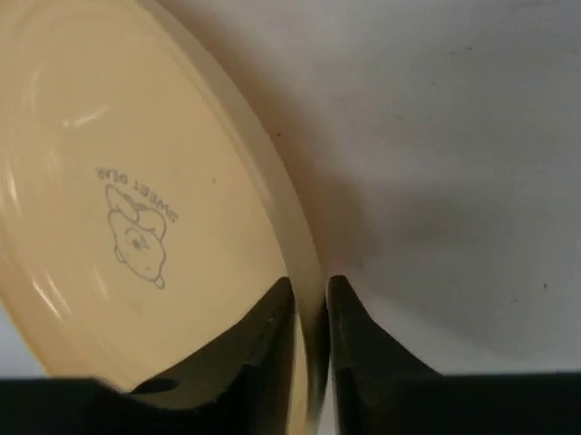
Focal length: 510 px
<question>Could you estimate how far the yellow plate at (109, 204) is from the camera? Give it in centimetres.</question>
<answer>It's about 20.4 cm away.</answer>
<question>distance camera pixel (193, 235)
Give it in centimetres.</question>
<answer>18.2 cm or so.</answer>
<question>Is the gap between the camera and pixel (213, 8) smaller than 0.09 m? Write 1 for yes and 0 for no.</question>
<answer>0</answer>
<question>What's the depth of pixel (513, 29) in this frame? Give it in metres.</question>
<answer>Roughly 0.102 m.</answer>
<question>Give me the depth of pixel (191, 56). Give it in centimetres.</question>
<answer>I'd say 12.9 cm.</answer>
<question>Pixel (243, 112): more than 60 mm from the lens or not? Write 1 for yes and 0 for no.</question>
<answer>1</answer>
